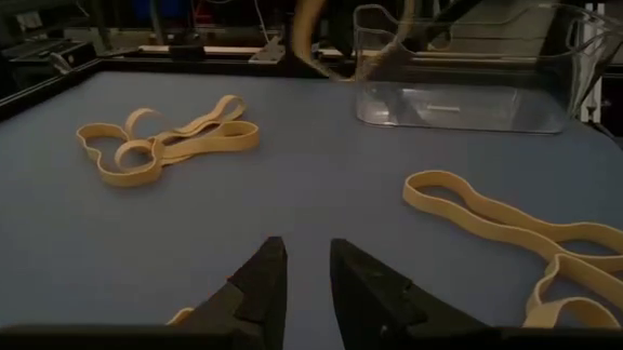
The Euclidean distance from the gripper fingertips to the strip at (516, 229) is 0.21 meters.
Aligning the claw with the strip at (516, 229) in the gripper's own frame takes 0.16 meters right and 0.05 meters down.
